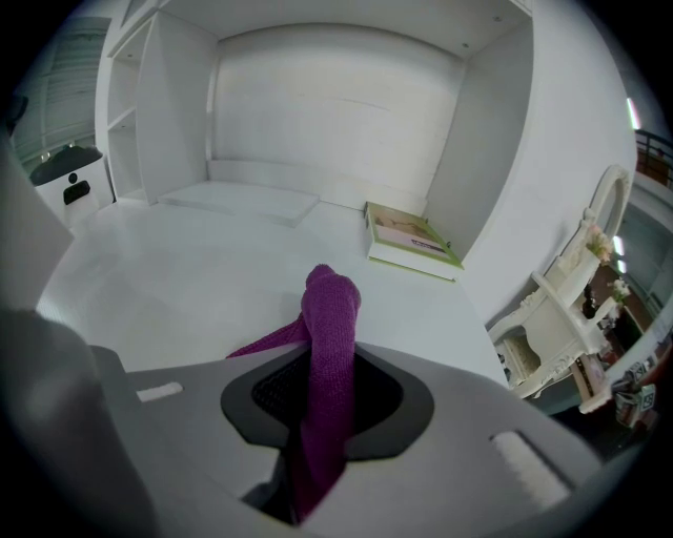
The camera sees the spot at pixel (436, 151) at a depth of thirty-two centimetres.
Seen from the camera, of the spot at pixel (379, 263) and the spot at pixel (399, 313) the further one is the spot at pixel (379, 263).
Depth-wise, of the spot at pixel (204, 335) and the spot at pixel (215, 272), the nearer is the spot at pixel (204, 335).
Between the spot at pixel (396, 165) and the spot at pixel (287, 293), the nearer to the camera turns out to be the spot at pixel (287, 293).
